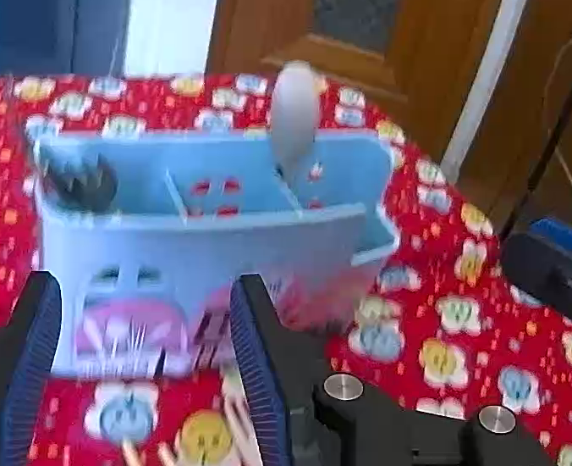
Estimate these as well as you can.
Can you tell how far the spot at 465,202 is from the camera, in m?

0.484 metres

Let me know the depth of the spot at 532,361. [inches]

13.5 inches

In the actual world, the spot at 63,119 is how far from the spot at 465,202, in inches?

14.9 inches

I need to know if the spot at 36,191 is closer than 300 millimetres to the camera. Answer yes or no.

yes

